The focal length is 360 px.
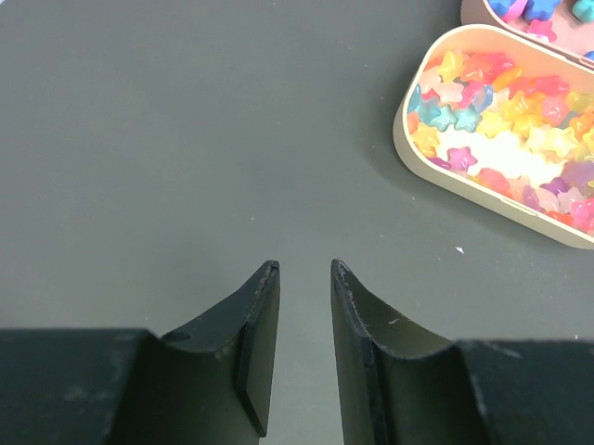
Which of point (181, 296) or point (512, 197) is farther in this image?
point (181, 296)

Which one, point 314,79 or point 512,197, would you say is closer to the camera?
point 512,197

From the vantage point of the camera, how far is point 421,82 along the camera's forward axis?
0.253m

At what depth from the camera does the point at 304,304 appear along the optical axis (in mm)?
274

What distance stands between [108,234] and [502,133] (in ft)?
1.011

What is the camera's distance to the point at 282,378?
272 millimetres

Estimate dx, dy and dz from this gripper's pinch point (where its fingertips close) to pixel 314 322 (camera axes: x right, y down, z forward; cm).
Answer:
(0.8, 5.5, 12.4)

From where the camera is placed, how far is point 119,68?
285 mm

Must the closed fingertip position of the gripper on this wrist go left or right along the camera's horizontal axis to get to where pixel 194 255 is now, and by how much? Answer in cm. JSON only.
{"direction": "left", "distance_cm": 8.3}

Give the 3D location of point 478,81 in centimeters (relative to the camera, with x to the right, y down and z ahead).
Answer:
(12.6, -10.1, 25.6)

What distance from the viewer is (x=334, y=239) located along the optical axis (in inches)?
10.81

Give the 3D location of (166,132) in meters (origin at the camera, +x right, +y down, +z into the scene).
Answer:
(-0.105, -0.071, 0.282)

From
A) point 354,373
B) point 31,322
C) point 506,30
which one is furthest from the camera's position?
point 31,322

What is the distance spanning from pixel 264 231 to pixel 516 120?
202mm

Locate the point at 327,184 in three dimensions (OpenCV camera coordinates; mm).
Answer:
(19, -30, 276)

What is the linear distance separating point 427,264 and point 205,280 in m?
0.168

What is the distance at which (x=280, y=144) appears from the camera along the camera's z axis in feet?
0.913

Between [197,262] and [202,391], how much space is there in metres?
0.233

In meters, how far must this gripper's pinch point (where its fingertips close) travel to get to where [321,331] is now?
0.139

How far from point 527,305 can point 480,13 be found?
0.693 feet

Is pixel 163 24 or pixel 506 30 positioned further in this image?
pixel 163 24

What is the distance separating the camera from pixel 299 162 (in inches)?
10.93

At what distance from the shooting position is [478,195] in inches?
9.48

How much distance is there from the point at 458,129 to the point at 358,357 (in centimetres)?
24.4

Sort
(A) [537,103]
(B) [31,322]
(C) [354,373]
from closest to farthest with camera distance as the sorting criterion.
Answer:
(C) [354,373] < (A) [537,103] < (B) [31,322]

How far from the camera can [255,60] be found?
0.281 metres

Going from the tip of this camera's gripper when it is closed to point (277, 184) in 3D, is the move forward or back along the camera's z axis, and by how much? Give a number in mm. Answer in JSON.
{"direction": "forward", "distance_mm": 128}
